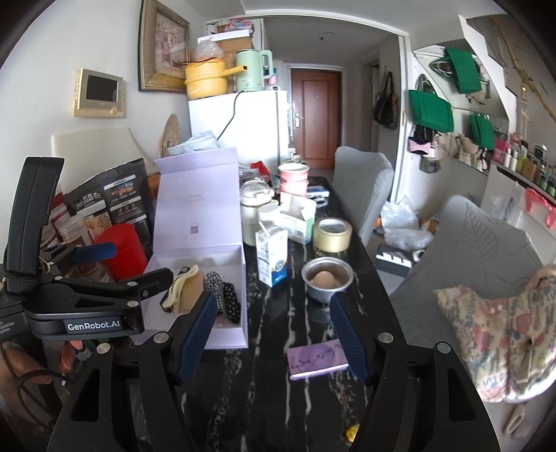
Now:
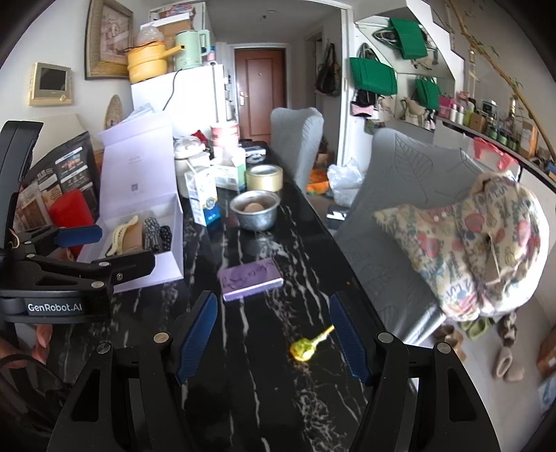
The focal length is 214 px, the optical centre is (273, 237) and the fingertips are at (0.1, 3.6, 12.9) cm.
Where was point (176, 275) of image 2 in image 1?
[240, 344]
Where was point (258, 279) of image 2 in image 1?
[326, 362]
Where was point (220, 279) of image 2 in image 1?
[287, 357]
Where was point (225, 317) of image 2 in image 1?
[289, 395]
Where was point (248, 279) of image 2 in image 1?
[316, 361]
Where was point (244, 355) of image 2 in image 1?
[303, 433]
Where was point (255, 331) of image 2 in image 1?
[316, 412]
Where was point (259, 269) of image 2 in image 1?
[328, 352]
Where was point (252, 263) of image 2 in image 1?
[320, 343]
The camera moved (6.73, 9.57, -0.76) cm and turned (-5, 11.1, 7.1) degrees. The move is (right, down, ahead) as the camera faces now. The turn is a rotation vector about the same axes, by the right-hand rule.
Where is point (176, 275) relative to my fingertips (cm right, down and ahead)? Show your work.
Same point in image 1: (240, 344)
Lens distortion: too large to triangulate
Estimated depth: about 33.1 cm
Right of the camera: about -16.3 cm
Down from the camera: about 6.5 cm
Offset = (right, down, depth) - fingertips = (-16.3, 6.5, 33.1) - (0.1, 3.6, 12.9) = (-16.4, 2.9, 20.2) cm
If I closed now, would that point be between the fingertips? no
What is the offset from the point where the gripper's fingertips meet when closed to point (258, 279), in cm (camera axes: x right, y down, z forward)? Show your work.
Same point in image 1: (326, 362)
Lens distortion: too large to triangulate
Estimated depth: about 31.4 cm
Right of the camera = (x - centre x) * depth / focal length = (258 - 273) * 31.4 / 214 = -2.2 cm
Down from the camera = (y - centre y) * depth / focal length = (279 - 237) * 31.4 / 214 = 6.2 cm
Offset = (right, down, depth) - fingertips = (-2.2, 6.2, 31.4) - (0.1, 3.6, 12.9) = (-2.3, 2.6, 18.5) cm
If I closed now, would that point be between the fingertips? no
